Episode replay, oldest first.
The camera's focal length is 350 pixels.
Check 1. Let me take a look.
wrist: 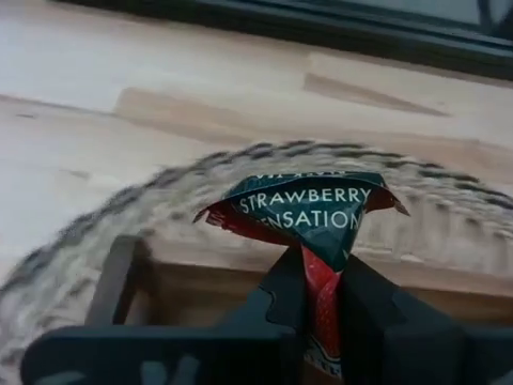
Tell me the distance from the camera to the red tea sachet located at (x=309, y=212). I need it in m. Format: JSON {"result_m": 0.08}
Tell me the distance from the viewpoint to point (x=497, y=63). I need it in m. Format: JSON {"result_m": 0.24}
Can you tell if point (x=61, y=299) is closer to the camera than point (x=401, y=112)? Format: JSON {"result": true}
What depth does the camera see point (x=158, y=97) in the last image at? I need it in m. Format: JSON {"result_m": 0.23}
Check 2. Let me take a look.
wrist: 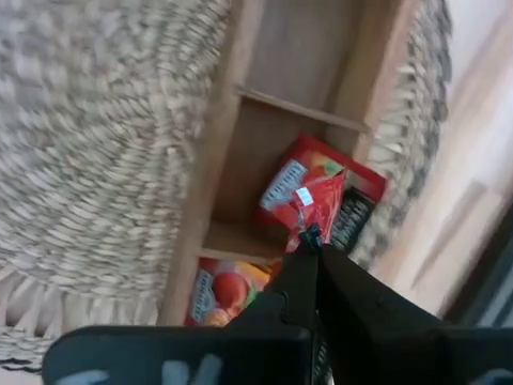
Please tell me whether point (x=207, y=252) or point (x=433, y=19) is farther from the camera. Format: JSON {"result": "point (x=433, y=19)"}
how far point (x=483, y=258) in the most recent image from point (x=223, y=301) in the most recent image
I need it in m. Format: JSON {"result_m": 0.23}
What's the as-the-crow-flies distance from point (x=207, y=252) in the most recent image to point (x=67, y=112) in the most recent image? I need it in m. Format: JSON {"result_m": 0.10}
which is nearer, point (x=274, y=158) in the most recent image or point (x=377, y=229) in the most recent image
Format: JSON {"result": "point (x=274, y=158) in the most recent image"}
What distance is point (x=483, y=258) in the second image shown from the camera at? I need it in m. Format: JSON {"result_m": 0.28}
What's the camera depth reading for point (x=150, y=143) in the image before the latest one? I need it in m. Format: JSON {"result_m": 0.22}
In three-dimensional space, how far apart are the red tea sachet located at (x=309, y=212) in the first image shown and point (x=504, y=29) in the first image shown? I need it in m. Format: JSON {"result_m": 0.32}
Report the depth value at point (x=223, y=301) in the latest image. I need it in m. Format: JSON {"result_m": 0.18}
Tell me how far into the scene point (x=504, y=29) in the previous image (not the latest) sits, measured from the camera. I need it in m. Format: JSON {"result_m": 0.29}
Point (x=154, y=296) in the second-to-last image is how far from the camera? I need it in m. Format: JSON {"result_m": 0.15}
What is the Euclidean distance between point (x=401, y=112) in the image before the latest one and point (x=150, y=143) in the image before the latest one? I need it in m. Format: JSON {"result_m": 0.17}
